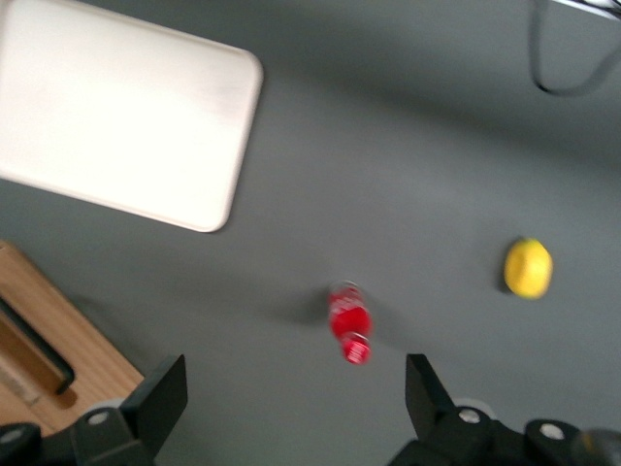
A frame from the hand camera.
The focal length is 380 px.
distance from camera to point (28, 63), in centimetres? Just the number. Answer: 54.0
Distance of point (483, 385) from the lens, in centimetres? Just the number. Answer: 61.2
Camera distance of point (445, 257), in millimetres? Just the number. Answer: 579
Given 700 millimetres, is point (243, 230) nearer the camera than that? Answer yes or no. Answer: Yes
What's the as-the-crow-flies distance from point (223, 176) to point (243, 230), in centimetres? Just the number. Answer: 8.7
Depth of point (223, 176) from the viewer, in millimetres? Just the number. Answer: 563
